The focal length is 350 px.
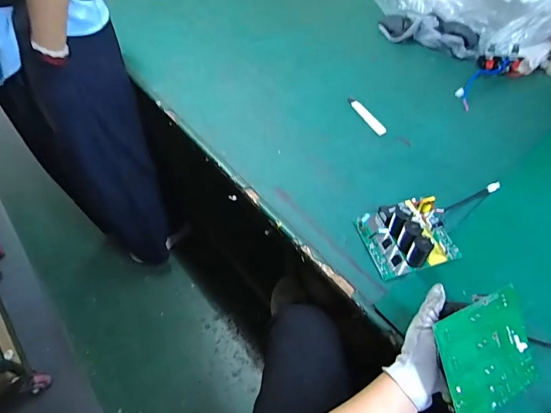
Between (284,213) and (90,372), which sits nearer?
(284,213)

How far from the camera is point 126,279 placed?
1.333 m

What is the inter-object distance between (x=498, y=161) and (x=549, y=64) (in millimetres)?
291

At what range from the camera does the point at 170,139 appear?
1.019 m

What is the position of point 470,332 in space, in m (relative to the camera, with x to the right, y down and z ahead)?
(0.219, 0.142, 0.380)

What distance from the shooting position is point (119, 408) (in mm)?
1099

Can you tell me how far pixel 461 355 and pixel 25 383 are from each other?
4.081ft

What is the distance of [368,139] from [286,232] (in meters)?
0.296

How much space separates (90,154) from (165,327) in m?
0.655

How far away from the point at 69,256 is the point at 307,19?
122.2 centimetres

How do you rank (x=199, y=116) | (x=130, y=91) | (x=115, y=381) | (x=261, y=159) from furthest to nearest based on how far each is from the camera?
(x=115, y=381) → (x=130, y=91) → (x=199, y=116) → (x=261, y=159)

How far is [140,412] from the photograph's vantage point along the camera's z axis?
3.554 feet

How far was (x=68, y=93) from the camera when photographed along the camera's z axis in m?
0.746

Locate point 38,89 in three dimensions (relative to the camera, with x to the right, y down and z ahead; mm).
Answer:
(-448, -222, 699)

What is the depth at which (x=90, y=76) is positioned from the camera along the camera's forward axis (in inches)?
30.76

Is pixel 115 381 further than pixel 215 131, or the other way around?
pixel 115 381

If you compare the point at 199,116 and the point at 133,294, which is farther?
the point at 133,294

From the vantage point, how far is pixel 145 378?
1141mm

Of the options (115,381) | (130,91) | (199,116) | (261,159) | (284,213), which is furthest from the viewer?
(115,381)

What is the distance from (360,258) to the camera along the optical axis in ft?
1.819

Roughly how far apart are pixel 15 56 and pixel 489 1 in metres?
1.128

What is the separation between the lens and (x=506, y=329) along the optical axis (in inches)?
15.78

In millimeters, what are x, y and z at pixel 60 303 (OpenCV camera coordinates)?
(-769, 352, 1298)
